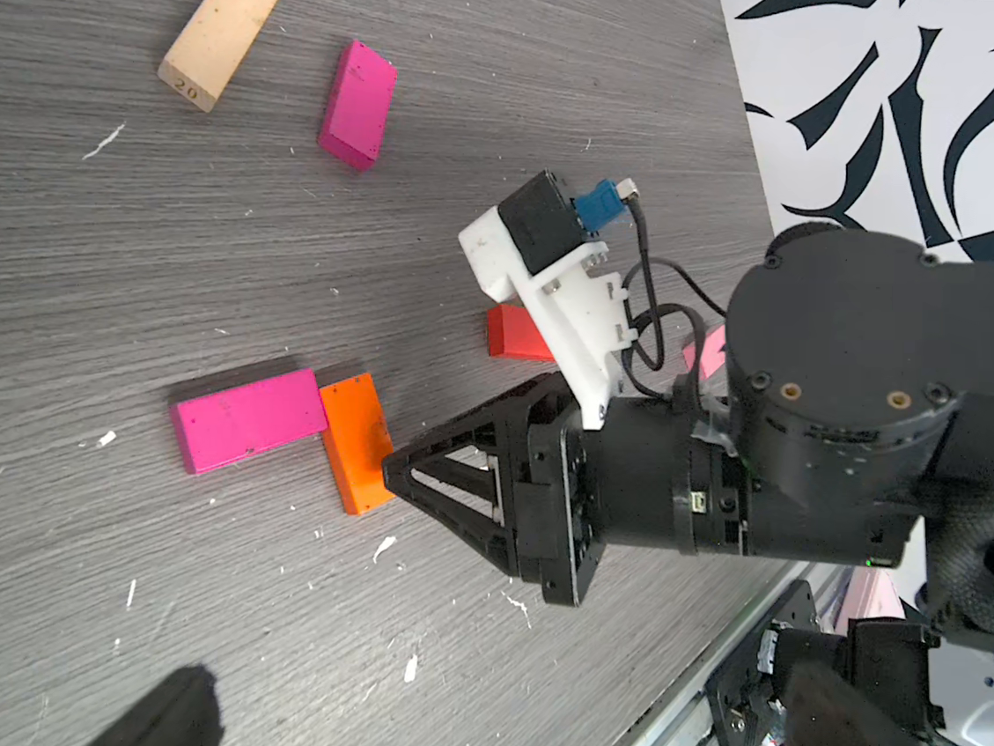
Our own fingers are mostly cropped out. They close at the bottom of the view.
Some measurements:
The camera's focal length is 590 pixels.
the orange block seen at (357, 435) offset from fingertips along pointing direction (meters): 0.180
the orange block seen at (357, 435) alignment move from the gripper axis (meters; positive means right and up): -0.063, -0.068
